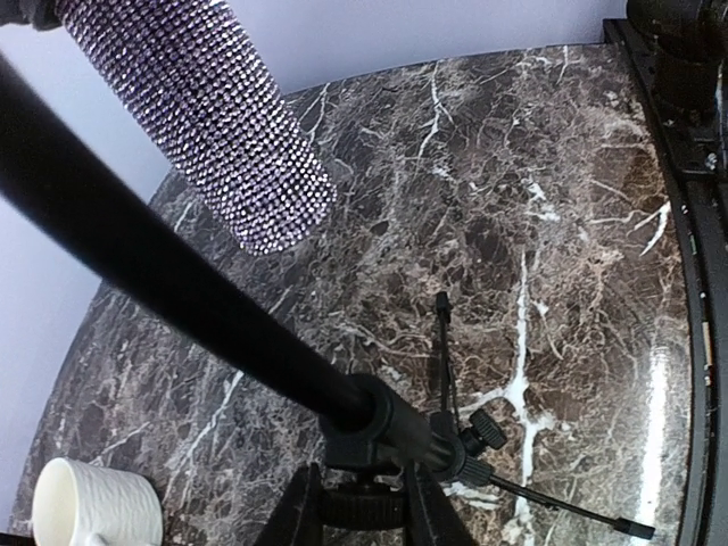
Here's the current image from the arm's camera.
(1) Imagine the robot picked up the microphone and placed it at the white mug. Would it have moved the object closer to the camera or farther from the camera?
Solution: Farther
(2) which way does the microphone move in the image to get to the white mug, up or down?
Solution: Down
(3) Tell me which way the white mug should move sideways to be centred in the frame.
Solution: Right
(4) Along the horizontal axis, does the microphone sit right of the gripper?
Solution: No
